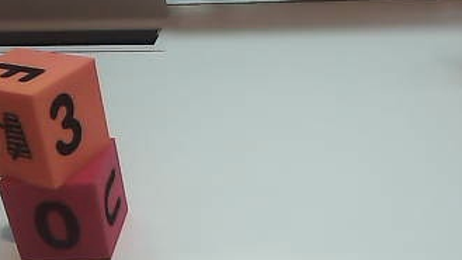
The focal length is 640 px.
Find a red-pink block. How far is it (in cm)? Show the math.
Location: (69, 222)
Edges: (11, 229), (124, 194)
Size in the image = √((124 - 11)² + (229 - 194)²) = 118 px
Actual size ≈ 6.5 cm
Distance = focal length · actual size / size in the image = 640 · 6.5 / 118 = 35.3 cm
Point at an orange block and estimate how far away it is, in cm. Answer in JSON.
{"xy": [31, 113], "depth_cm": 30.0}
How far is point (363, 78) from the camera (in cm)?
55.2
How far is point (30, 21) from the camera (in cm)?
71.8
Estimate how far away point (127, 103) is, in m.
0.53
